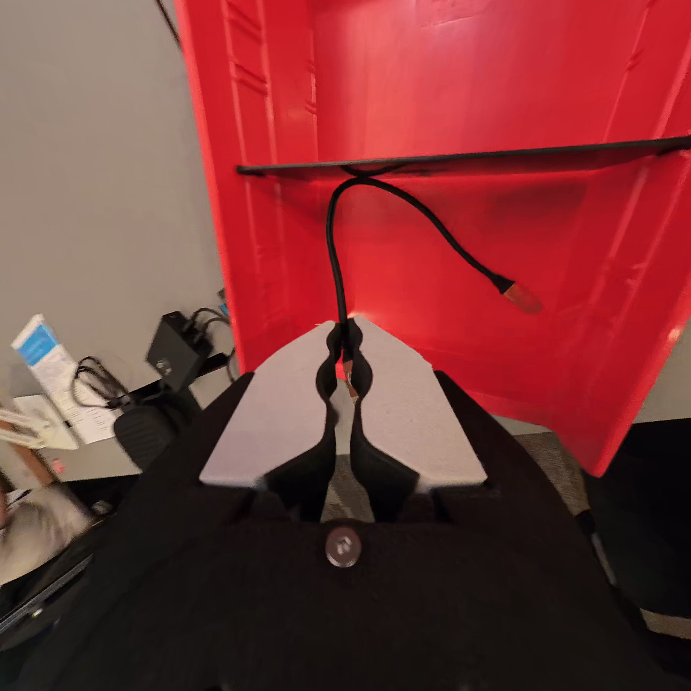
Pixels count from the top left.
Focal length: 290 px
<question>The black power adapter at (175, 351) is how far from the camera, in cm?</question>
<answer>About 38.3 cm from the camera.</answer>
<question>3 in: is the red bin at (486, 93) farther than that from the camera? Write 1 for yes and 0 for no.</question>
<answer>1</answer>
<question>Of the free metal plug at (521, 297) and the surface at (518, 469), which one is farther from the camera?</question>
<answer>Probably the free metal plug at (521, 297).</answer>
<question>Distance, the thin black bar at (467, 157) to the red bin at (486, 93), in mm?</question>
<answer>Roughly 87 mm.</answer>
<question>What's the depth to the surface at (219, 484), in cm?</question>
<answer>The depth is 6.2 cm.</answer>
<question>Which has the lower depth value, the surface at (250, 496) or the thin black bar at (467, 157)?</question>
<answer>The surface at (250, 496) is in front.</answer>
